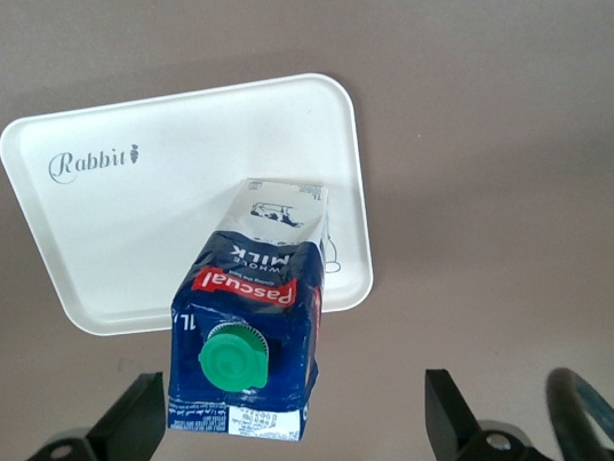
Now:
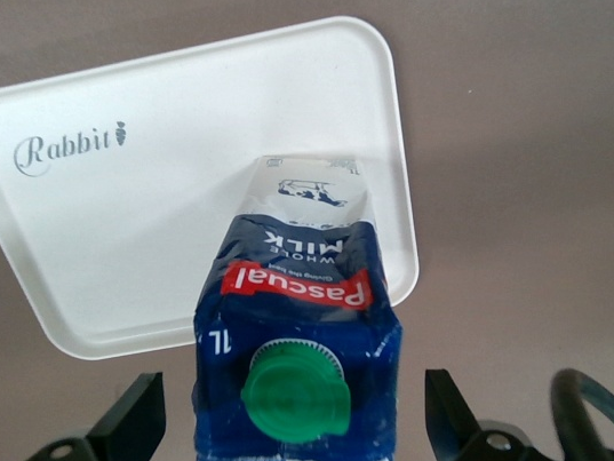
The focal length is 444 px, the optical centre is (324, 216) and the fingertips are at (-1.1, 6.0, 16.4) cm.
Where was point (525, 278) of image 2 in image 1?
[465, 291]
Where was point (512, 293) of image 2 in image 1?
[454, 303]
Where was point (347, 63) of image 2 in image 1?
[317, 109]
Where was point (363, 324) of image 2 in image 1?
[284, 316]
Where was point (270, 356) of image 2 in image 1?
[220, 333]
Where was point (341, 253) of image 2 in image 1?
[285, 265]
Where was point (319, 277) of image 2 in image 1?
[265, 282]
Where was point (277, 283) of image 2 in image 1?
[232, 284]
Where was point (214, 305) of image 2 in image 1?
[186, 297]
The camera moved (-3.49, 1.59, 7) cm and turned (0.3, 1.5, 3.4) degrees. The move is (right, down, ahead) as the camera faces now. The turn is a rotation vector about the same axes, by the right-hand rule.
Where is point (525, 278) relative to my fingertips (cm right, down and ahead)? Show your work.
Same point in image 1: (465, 291)
Lens distortion: small
Corrected for the turn = (465, 291) rotated by (-0.3, -1.5, -3.4) degrees = (457, 285)
Parallax in x = 457 - 525 = -68 px
Pixels from centre = 457 - 324 = 133 px
Depth = (focal length * move right - pixels from centre * move ahead) / parallax = (444 * (-3.49) - 133 * 7) / (-68) = (-1549.56 - 931) / (-68) = -2480.56 / (-68) = 36.5 cm
Right of the camera ≈ 16.7 cm
Down from the camera ≈ 5.1 cm
From the fingertips = (right, down, depth) - fingertips = (16.7, 5.1, 36.5) - (-1.1, 6.0, 16.4) = (17.8, -0.9, 20.1) cm
If I closed now, would that point be between the fingertips? no
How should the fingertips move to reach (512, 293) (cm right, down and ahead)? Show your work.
Same point in image 1: (454, 303)
Lens distortion: small
Corrected for the turn = (454, 303) rotated by (-0.3, -1.5, -3.4) degrees = (447, 297)
Parallax in x = 447 - 512 = -65 px
Pixels from centre = 447 - 324 = 123 px
Depth = (focal length * move right - pixels from centre * move ahead) / parallax = (444 * (-3.49) - 123 * 7) / (-65) = (-1549.56 - 861) / (-65) = -2410.56 / (-65) = 37.1 cm
Right of the camera ≈ 15.9 cm
Down from the camera ≈ 6.4 cm
From the fingertips = (right, down, depth) - fingertips = (15.9, 6.4, 37.1) - (-1.1, 6.0, 16.4) = (17.0, 0.4, 20.7) cm
If I closed now, would that point be between the fingertips? no
